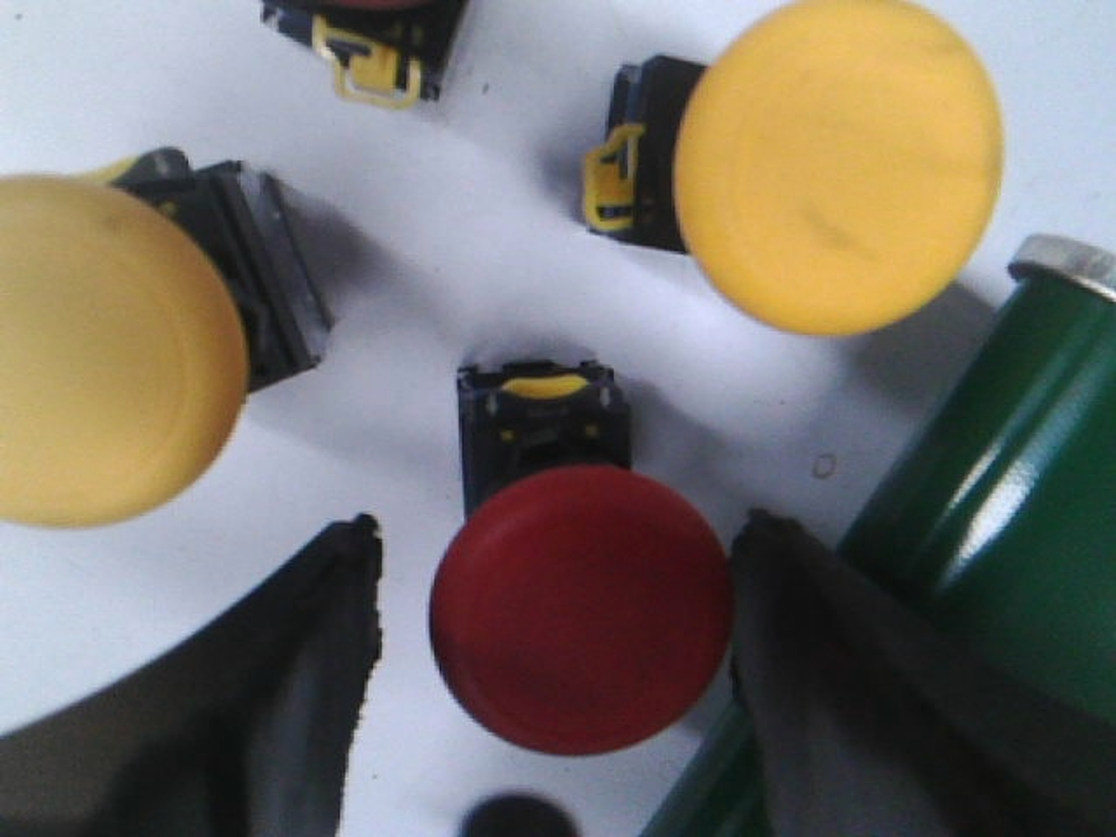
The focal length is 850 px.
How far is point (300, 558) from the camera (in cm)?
10.9
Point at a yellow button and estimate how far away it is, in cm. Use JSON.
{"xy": [839, 164], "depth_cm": 9.6}
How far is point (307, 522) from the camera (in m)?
0.176
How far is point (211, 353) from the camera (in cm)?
9.3
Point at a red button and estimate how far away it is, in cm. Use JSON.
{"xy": [583, 597], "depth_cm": 10.5}
